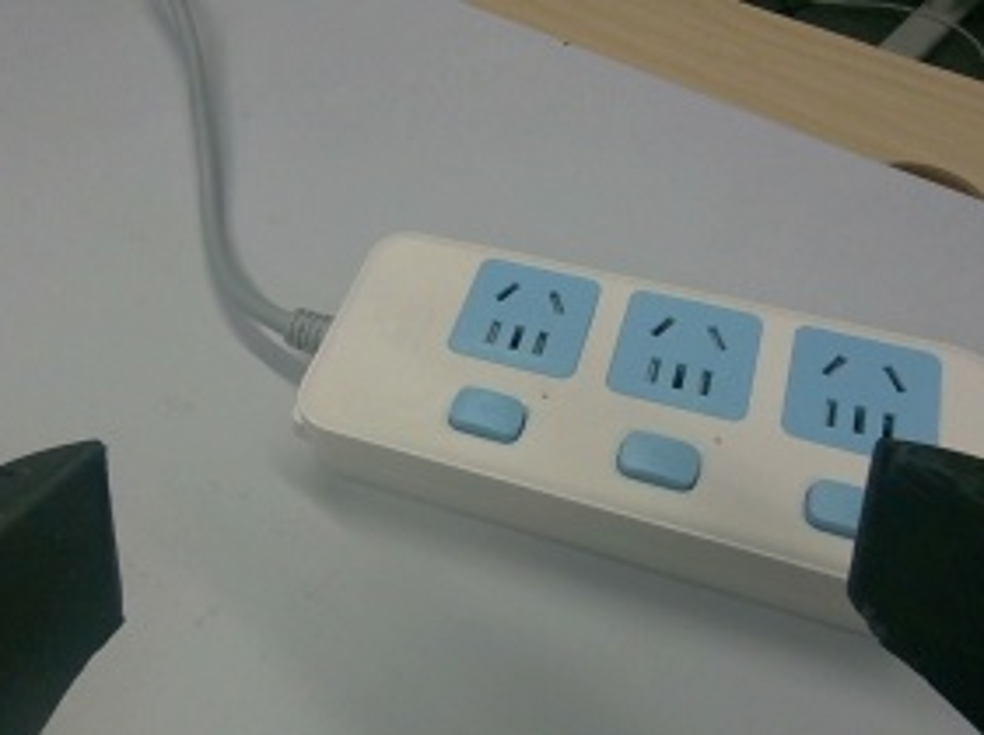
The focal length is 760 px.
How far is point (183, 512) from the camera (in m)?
0.21
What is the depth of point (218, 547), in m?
0.21
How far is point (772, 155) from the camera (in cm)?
27.0
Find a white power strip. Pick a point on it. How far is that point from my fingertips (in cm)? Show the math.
Where the fingertips would meet: pixel (475, 463), depth ≈ 11.2 cm
White power strip: pixel (646, 418), depth ≈ 18.5 cm
Ahead = object depth − fingertip depth = 18.5 − 11.2 = 7.3 cm
Right of the fingertips ≈ 4.7 cm
Down from the fingertips ≈ -0.7 cm
Total distance = √(ahead² + right² + down²) = √(7.3² + 4.7² + (-0.7)²) = 8.7 cm
